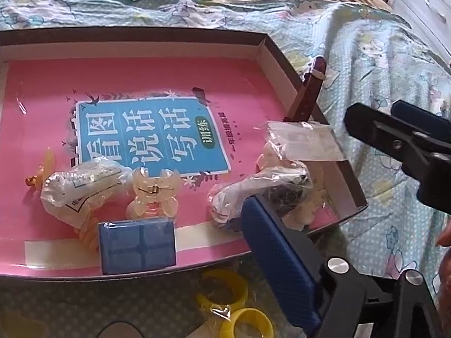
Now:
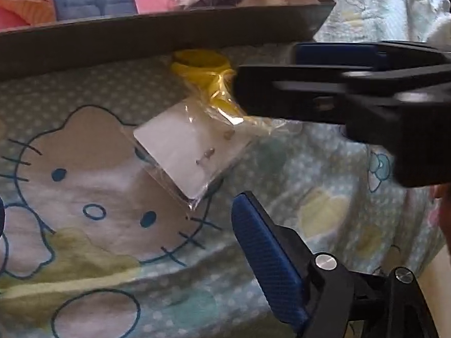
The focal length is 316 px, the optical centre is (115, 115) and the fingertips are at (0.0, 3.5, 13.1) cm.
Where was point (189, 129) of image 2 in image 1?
out of view
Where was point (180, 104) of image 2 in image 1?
[194, 331]
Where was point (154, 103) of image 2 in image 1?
[175, 324]
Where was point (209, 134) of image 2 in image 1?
out of view
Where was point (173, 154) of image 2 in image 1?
out of view
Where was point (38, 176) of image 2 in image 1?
out of view
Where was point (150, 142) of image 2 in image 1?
out of view
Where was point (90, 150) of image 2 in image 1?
out of view
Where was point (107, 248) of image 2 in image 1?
out of view
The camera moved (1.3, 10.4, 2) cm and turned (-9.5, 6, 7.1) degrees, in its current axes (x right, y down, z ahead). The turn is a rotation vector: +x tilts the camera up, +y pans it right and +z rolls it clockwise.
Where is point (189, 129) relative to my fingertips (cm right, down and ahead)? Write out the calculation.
Match in image 1: out of view, so can't triangulate
Depth ≈ 14.5 cm
Right of the camera = (x - centre x) × depth / focal length = (189 - 115) × 14.5 / 316 = 3.4 cm
Down from the camera = (y - centre y) × depth / focal length = (129 - 115) × 14.5 / 316 = 0.6 cm
From the fingertips = (right, down, depth) - fingertips = (3.4, 0.6, 14.5) - (0.0, 3.5, 13.1) = (3.4, -2.9, 1.4) cm
Would closing now pinch that exact spot? no
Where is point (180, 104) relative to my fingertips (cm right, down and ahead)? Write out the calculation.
Match in image 1: (194, 331)
Lens distortion: too large to triangulate
Depth ≈ 15.8 cm
Right of the camera = (x - centre x) × depth / focal length = (180 - 115) × 15.8 / 316 = 3.2 cm
Down from the camera = (y - centre y) × depth / focal length = (104 - 115) × 15.8 / 316 = -0.6 cm
From the fingertips = (right, down, depth) - fingertips = (3.2, -0.6, 15.8) - (0.0, 3.5, 13.1) = (3.2, -4.1, 2.7) cm
Would closing now pinch that exact spot? no
